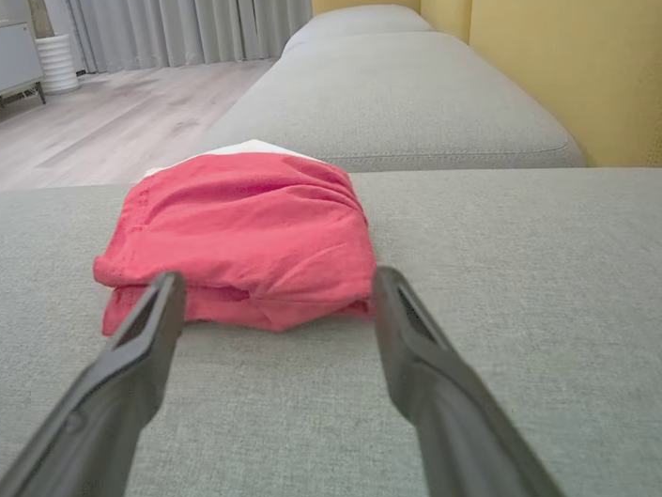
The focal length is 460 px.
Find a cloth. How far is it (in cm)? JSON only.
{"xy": [244, 220], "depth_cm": 27.5}
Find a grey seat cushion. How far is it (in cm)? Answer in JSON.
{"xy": [649, 295], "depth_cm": 24.8}
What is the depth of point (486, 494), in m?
0.060
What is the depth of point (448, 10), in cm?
164.0
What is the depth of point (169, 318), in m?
0.098
